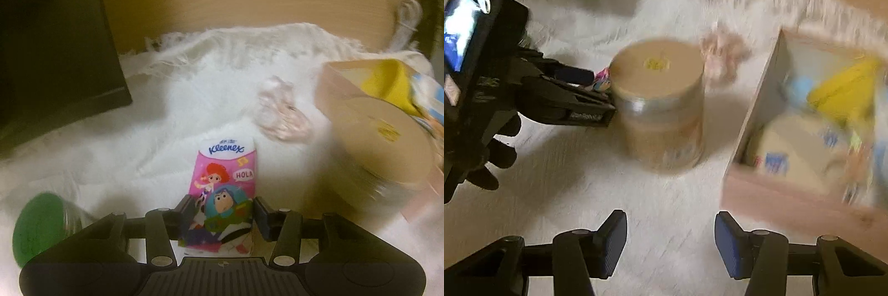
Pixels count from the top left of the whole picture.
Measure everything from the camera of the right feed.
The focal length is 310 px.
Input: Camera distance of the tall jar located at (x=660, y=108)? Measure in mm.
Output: 225mm
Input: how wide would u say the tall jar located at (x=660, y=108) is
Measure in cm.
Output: 7.0cm
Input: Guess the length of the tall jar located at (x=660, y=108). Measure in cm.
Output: 11.9cm
